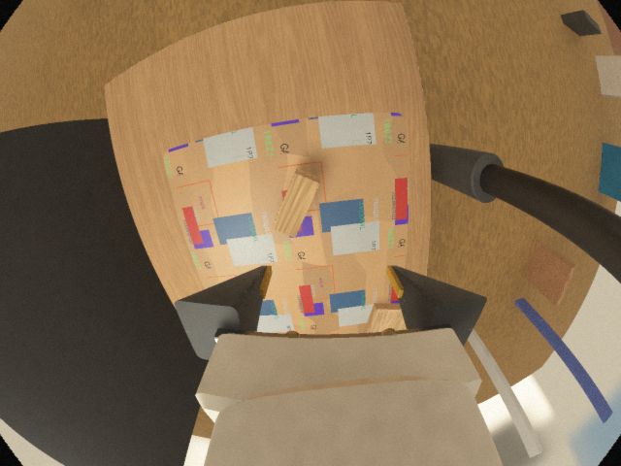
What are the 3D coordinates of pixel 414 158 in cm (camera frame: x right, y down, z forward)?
(16.0, -11.4, 31.5)

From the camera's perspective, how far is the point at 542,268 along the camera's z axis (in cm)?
118.5

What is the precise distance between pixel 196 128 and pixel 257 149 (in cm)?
10.4

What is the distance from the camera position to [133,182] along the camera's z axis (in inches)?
12.56

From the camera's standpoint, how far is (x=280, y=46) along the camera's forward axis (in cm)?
24.7

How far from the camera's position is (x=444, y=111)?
0.941 m

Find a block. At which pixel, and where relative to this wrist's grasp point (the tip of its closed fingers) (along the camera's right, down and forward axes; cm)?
(296, 203), offset (-3.0, -6.0, 16.2)

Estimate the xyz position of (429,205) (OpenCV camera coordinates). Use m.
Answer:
(0.197, -0.046, 0.345)

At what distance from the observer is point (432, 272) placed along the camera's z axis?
52.40 inches

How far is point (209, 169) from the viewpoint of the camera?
0.318 meters

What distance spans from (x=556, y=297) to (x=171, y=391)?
243.0cm

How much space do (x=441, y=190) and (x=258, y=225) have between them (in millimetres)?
1128

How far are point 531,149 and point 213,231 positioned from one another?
187.1 cm

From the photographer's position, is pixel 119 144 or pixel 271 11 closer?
pixel 271 11

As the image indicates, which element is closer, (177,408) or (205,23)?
(177,408)

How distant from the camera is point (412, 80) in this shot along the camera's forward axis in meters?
0.266

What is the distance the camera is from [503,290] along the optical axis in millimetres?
1448
